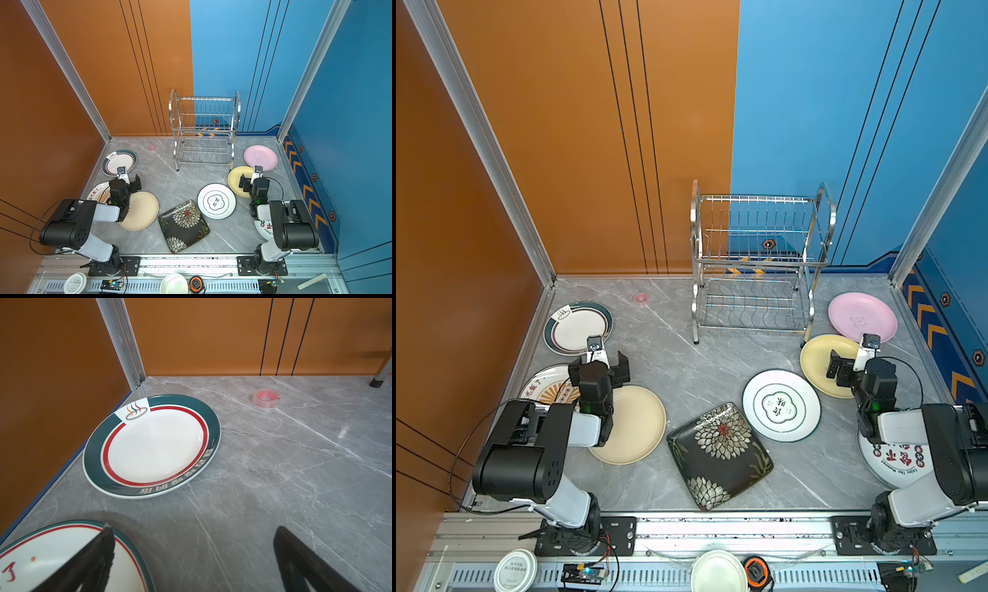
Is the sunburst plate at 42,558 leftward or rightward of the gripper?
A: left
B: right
A
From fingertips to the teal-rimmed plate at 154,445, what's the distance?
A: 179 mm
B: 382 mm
A
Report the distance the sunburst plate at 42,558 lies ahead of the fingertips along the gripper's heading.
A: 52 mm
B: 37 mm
B
